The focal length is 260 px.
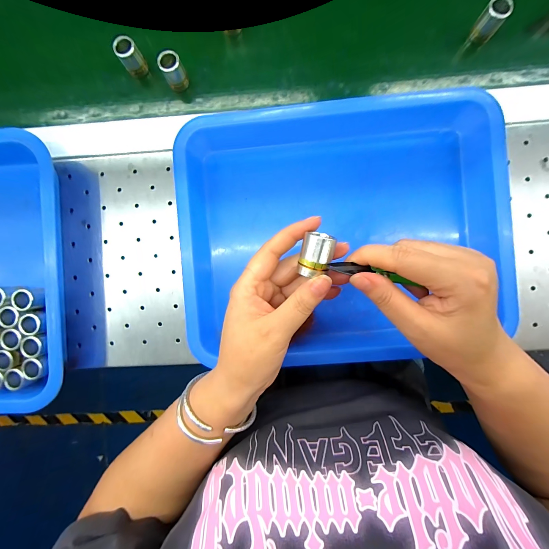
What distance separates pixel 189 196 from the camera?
0.873ft

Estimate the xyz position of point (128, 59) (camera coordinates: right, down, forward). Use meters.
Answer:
(-0.160, -0.236, 0.281)

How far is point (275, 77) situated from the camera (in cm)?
29.3

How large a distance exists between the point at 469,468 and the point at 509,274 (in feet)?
0.59

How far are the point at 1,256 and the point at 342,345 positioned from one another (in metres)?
0.48

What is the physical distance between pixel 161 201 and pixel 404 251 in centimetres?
26.1

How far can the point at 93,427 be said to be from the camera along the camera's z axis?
40.68 inches

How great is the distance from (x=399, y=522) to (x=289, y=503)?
71 mm

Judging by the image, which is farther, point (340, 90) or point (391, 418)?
point (340, 90)

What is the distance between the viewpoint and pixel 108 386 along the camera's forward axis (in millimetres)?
1005

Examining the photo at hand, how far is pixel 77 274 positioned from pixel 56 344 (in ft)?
0.26

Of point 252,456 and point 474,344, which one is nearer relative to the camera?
point 474,344

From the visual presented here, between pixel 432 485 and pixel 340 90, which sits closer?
pixel 432 485

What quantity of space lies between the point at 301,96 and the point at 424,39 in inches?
5.80

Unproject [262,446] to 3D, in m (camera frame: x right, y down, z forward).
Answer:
(-0.010, 0.141, 0.210)

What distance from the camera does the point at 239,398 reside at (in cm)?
18.9

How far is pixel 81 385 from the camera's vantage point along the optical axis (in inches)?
38.64

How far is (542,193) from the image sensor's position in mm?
278

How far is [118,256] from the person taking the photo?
299mm

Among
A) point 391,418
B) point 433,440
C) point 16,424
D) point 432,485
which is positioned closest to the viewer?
point 432,485

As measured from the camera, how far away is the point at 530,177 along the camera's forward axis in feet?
0.91

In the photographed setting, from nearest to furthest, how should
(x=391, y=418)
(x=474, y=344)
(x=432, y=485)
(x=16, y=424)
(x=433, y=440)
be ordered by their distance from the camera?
(x=474, y=344) → (x=432, y=485) → (x=433, y=440) → (x=391, y=418) → (x=16, y=424)

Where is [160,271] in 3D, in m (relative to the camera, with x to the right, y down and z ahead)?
(-0.132, -0.004, 0.297)
